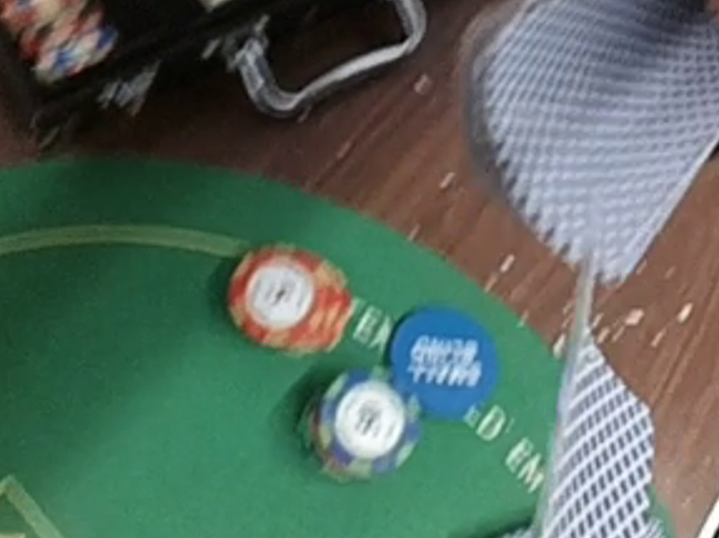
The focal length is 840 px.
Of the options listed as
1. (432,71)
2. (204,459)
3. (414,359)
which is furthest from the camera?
(432,71)

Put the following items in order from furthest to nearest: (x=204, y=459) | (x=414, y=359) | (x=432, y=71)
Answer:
(x=432, y=71) > (x=414, y=359) > (x=204, y=459)

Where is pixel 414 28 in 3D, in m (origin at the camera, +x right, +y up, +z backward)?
(0.026, 0.123, -0.419)

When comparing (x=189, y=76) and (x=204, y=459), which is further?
(x=189, y=76)

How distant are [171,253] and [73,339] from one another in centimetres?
5.5

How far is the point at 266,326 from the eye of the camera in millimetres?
332

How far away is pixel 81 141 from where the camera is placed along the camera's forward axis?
0.361m

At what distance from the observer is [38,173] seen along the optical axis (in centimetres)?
34.8

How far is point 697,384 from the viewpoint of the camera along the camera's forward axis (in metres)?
0.395

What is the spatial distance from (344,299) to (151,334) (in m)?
0.081

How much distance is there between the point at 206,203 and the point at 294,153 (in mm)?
50

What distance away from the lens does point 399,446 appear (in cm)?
31.8

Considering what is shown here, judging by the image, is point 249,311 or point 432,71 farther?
point 432,71

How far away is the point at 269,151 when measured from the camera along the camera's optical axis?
0.385 metres

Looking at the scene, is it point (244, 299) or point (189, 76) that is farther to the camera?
point (189, 76)

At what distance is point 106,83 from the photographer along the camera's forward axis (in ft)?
1.108

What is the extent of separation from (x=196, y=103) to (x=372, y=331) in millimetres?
134

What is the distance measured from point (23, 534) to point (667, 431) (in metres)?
0.290

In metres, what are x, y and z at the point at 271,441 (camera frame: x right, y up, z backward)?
(-0.036, -0.068, -0.330)

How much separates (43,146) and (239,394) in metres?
0.138

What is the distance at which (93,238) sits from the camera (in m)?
0.344

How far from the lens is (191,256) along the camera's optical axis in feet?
1.156

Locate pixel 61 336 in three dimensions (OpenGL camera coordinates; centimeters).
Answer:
(-12.0, -2.7, -32.4)
